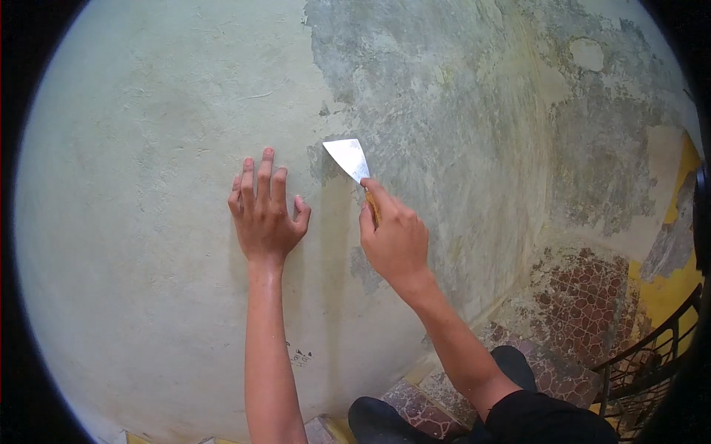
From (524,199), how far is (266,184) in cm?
127.2

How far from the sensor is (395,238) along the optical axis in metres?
0.25

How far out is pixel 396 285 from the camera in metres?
0.26

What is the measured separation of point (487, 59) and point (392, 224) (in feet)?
2.37

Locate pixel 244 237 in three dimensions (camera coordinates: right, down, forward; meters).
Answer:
(-0.165, 0.027, 0.284)

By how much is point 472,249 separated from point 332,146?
636mm

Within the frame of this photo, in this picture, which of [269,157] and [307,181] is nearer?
[269,157]

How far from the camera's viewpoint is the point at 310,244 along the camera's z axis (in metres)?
0.38

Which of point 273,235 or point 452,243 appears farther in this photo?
point 452,243

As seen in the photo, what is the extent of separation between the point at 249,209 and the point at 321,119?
173 millimetres

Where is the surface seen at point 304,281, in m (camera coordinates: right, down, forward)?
(-0.107, 0.114, 0.387)

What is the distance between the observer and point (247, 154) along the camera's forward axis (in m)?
0.28

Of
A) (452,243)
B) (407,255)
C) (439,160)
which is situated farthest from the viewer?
(452,243)

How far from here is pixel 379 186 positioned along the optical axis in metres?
0.28

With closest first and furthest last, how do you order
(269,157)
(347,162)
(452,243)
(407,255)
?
(407,255) → (269,157) → (347,162) → (452,243)

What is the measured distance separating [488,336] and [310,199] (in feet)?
4.42

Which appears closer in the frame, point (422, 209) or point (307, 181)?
point (307, 181)

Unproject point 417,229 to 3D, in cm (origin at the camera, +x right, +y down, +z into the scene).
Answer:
(6.4, 1.4, 27.0)

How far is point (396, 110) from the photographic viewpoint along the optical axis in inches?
15.56

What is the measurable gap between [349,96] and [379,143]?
0.10m

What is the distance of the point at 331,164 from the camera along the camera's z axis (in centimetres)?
35.6

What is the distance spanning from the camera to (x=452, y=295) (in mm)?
753

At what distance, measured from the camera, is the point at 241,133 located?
265mm
